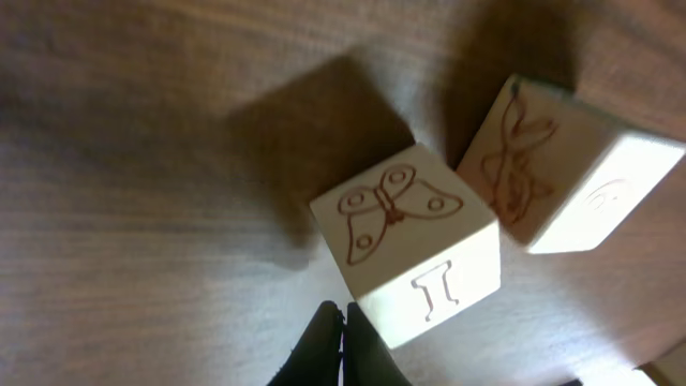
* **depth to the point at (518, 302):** 18 centimeters
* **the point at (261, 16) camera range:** 6 centimeters
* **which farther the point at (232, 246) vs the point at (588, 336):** the point at (588, 336)
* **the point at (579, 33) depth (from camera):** 8 centimeters
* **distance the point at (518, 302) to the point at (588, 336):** 17 centimeters
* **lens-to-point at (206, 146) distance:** 7 centimeters
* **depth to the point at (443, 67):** 8 centimeters
